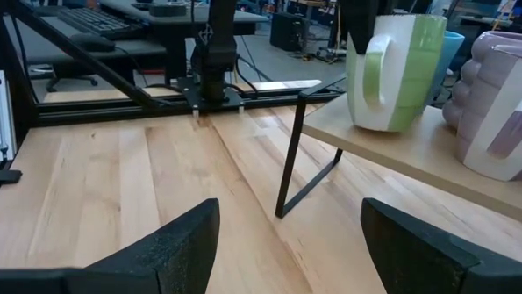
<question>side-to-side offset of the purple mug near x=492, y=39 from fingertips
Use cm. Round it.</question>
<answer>right 22</answer>
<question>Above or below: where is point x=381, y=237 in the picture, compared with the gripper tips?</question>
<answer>below</answer>
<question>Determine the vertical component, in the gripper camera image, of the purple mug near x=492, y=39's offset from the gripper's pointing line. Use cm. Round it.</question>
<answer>up 7</answer>
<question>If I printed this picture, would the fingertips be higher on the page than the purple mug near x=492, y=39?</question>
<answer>no</answer>
